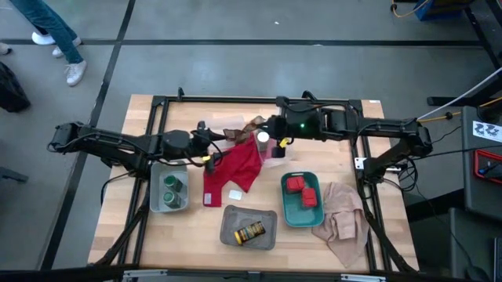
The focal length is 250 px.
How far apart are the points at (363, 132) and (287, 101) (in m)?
0.224
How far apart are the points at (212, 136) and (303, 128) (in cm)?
34.7
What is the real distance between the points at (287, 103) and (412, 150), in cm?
35.8
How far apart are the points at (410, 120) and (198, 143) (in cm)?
59.3
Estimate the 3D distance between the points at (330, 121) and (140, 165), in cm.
67.7
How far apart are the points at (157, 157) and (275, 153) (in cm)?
35.5
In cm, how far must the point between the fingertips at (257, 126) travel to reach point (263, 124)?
3.1
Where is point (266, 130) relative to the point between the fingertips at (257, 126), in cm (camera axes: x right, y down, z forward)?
2.5, 1.4, -3.3
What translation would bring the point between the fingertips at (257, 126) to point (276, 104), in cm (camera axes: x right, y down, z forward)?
5.2, -5.9, -7.2
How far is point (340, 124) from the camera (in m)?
0.625
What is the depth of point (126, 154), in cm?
88.4
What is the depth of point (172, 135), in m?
0.719
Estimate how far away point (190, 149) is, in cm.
79.2
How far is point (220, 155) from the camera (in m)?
0.830
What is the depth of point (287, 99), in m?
0.729
